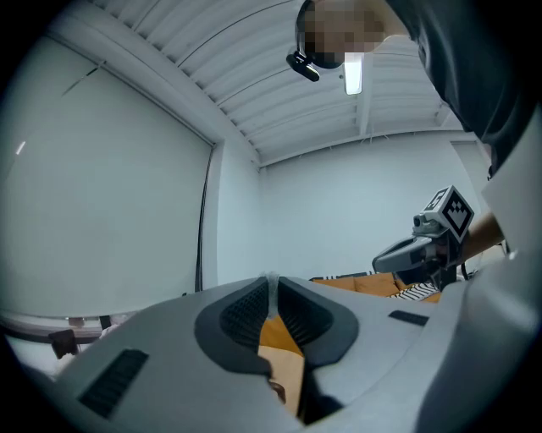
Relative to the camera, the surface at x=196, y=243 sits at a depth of 1.12 m.
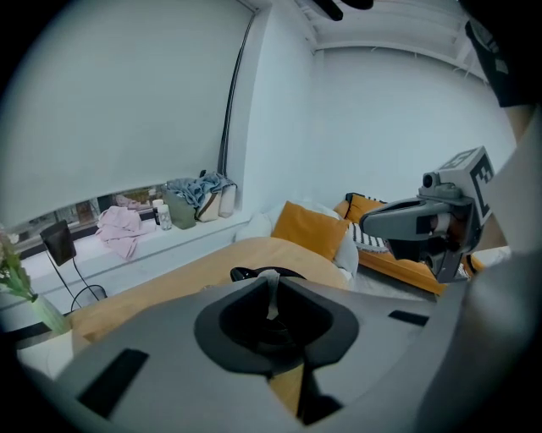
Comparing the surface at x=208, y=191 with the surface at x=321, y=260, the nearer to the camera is the surface at x=321, y=260.
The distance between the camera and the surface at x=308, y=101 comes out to 1.15 m.
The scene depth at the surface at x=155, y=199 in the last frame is 0.63 m.
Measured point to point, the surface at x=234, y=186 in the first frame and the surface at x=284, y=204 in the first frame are 0.77 m apart.
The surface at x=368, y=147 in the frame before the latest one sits 1.55 m from the camera.
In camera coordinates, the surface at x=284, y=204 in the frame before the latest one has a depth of 1.89 m.
